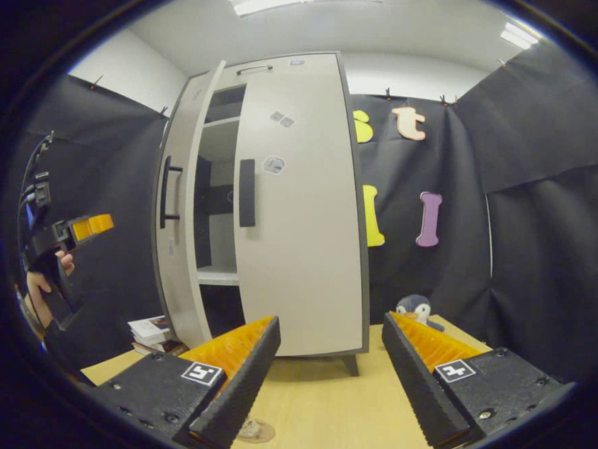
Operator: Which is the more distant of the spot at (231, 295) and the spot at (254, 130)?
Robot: The spot at (231, 295) is the more distant one.
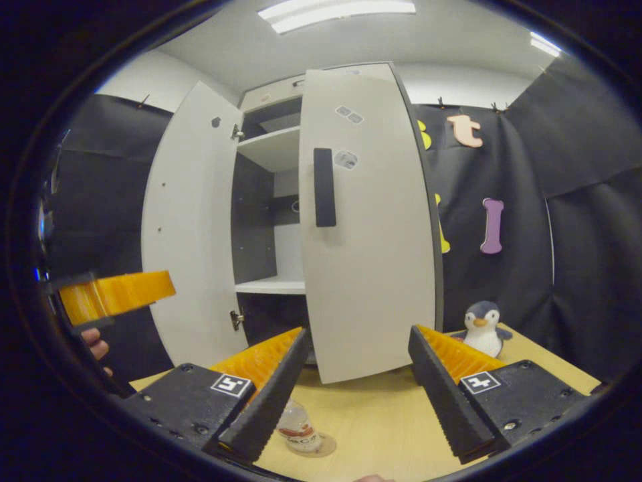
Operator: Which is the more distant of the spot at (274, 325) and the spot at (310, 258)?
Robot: The spot at (274, 325) is the more distant one.
